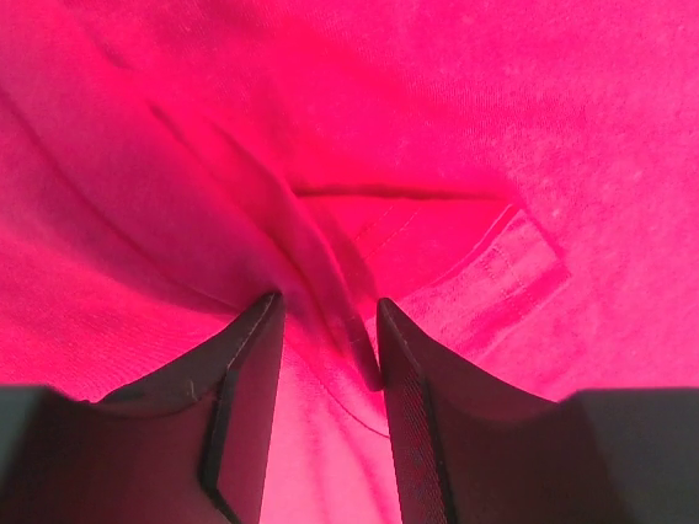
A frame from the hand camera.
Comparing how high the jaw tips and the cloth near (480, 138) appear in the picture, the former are lower.
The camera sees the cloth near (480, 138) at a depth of 0.146 m.
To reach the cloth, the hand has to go right.
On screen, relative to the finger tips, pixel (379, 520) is lower.
